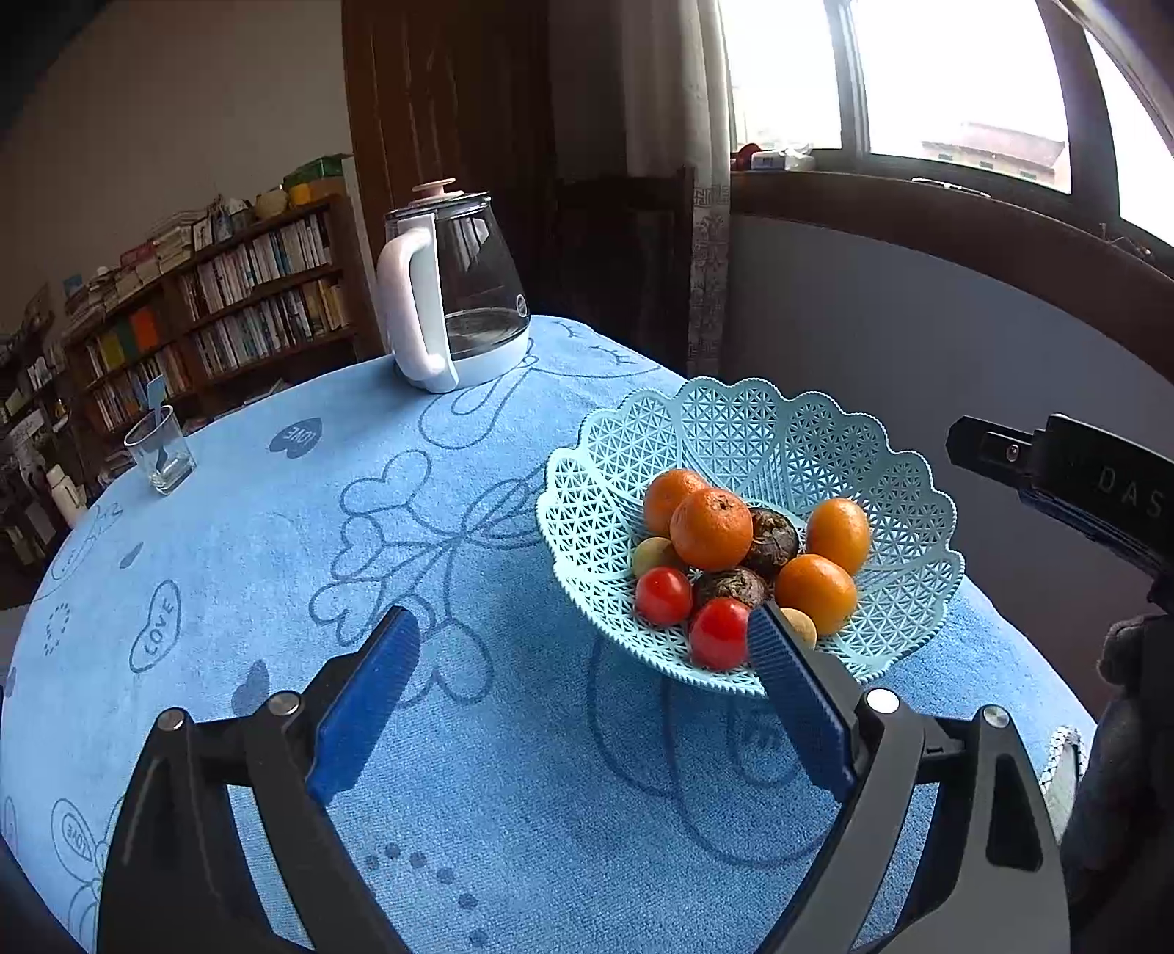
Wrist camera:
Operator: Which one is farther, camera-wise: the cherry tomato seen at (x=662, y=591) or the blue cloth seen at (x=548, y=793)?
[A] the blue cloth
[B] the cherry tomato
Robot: B
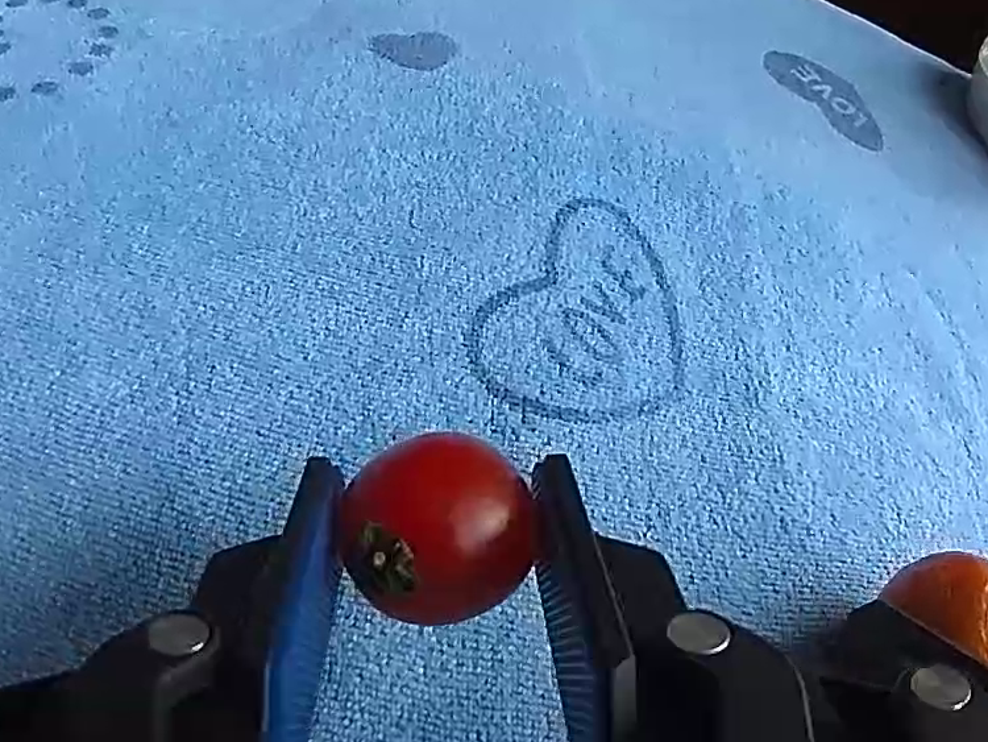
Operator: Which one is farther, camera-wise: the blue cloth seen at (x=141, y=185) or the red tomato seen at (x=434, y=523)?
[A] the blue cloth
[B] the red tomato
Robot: A
